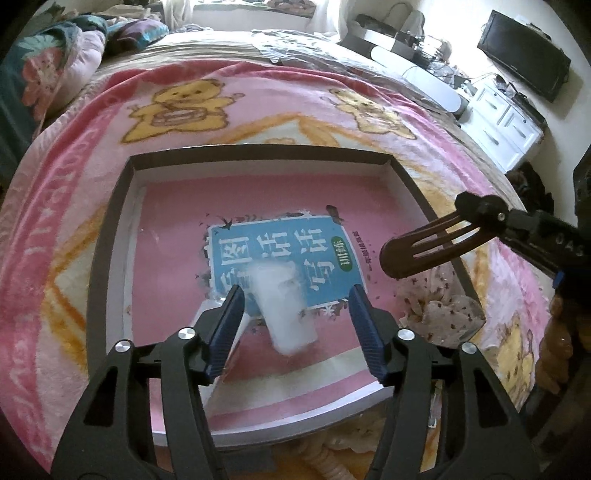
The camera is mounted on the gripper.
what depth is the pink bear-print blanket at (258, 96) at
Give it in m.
Its depth is about 0.351 m.

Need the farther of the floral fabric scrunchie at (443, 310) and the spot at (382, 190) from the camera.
The spot at (382, 190) lies farther out.

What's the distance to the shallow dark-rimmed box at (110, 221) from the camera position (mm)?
133 mm or so.

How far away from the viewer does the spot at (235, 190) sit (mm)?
The spot at (235, 190) sits about 213 mm away.

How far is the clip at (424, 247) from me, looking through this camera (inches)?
Its depth is about 5.6 in.

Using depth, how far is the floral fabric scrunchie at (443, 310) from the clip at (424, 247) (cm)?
The distance is about 5.4 cm.

